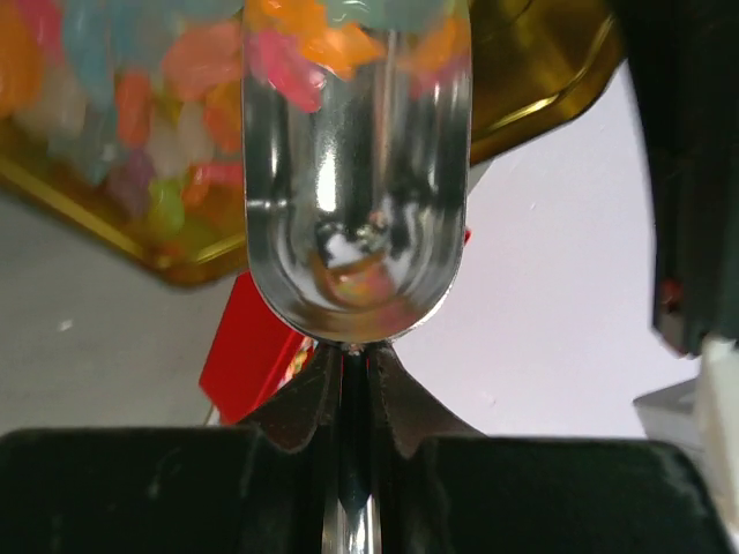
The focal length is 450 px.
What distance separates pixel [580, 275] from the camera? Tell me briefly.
Looking through the camera, pixel [580, 275] is about 45.6cm away.
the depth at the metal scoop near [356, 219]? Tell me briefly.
The range from the camera to the metal scoop near [356, 219] is 11.9cm.
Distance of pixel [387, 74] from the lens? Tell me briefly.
Measured from the camera, pixel [387, 74] is 11.1cm away.
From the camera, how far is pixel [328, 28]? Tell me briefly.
Seen from the camera, pixel [328, 28] lies at a depth of 10.8cm.
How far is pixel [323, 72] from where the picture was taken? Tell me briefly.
The distance from the camera to pixel [323, 72] is 11.2cm.
